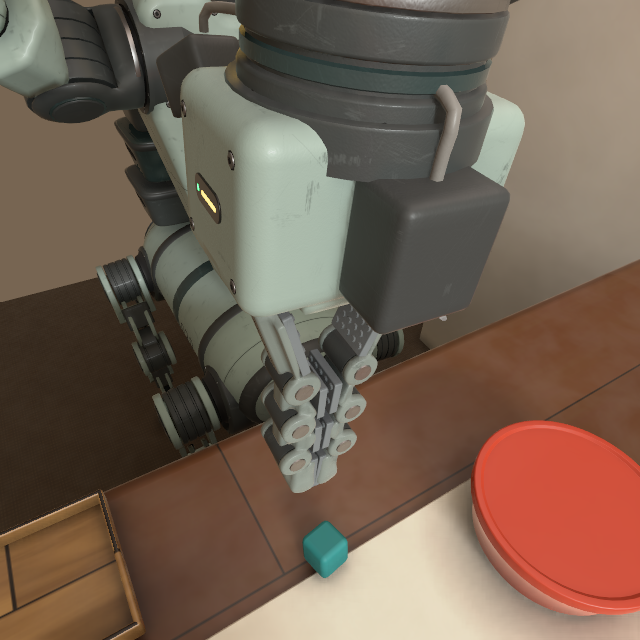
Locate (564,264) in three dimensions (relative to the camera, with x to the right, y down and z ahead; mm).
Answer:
(528, -120, 1059)

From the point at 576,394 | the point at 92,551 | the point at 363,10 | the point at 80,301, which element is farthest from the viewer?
the point at 80,301

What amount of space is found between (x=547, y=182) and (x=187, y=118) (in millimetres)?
1069

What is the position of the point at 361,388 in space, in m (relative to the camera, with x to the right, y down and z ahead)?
(0.039, 0.065, 0.463)

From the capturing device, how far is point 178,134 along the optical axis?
0.580 meters

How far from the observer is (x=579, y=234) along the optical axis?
1.008 m

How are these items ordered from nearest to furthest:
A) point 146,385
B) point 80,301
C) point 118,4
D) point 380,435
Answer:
point 380,435 → point 118,4 → point 146,385 → point 80,301

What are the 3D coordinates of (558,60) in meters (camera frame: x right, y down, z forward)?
(0.455, -0.495, 0.935)

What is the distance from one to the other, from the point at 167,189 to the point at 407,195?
0.853 m

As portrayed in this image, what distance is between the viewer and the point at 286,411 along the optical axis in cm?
19.7

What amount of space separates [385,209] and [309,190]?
0.058 ft

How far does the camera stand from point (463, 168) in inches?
4.66

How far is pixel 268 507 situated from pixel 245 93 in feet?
1.060

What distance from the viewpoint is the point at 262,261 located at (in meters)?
0.116

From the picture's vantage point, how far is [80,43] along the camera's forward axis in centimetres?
48.5

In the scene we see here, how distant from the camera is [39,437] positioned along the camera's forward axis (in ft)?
4.111

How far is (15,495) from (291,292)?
1.293 m

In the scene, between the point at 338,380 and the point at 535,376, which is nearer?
the point at 338,380

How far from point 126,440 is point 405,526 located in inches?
42.19

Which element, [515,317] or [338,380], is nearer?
[338,380]

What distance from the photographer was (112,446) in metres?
1.245

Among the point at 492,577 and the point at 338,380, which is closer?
the point at 338,380

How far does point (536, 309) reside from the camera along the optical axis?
56.8 cm
